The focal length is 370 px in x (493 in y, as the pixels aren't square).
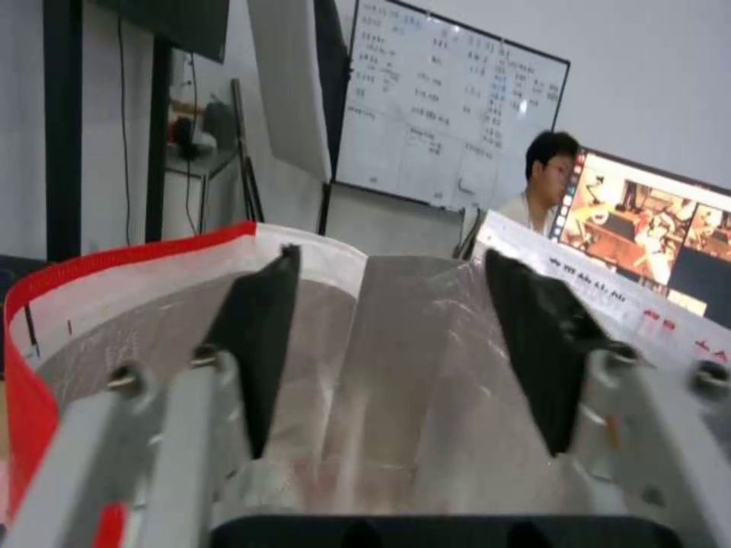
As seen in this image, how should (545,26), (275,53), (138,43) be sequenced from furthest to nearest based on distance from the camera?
1. (545,26)
2. (275,53)
3. (138,43)

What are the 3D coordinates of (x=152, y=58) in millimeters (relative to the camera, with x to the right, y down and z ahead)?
(-690, -522, 1186)

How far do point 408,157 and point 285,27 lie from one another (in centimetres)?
160.8

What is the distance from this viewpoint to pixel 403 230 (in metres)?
3.224

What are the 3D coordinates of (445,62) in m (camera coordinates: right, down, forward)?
(0.588, -1.195, 2.781)

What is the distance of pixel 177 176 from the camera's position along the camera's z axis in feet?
5.508

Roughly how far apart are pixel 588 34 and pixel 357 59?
5.989 feet

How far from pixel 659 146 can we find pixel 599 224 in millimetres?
2600

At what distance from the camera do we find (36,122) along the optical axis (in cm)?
71.4

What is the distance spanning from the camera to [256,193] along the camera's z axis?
2769 mm

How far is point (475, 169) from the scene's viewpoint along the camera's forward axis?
301.5cm

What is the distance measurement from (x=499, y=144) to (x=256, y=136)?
74.99 inches

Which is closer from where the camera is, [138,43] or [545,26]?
[138,43]

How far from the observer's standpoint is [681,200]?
110.3 centimetres

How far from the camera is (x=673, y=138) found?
120.73 inches

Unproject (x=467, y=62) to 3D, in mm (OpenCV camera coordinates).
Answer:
(759, -1204, 2802)

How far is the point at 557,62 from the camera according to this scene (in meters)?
2.882

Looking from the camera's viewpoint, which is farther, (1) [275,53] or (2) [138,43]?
(1) [275,53]

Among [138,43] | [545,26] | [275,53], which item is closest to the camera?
[138,43]

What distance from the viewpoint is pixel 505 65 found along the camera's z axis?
2.841m

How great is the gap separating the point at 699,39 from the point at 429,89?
216.9cm

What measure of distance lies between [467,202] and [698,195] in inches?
78.14

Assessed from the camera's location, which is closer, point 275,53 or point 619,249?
point 619,249
